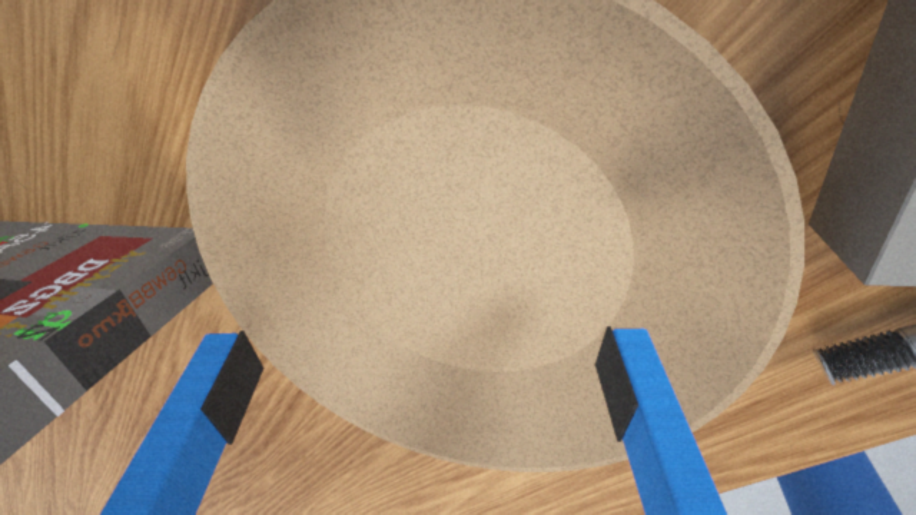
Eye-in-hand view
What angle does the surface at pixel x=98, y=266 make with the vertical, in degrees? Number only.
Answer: 0
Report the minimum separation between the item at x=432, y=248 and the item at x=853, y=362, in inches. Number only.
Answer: 1.0
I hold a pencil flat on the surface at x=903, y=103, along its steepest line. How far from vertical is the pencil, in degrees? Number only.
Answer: 0
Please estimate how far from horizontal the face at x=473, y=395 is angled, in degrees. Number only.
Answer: 34
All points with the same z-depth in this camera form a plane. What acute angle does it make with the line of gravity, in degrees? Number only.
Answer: 54
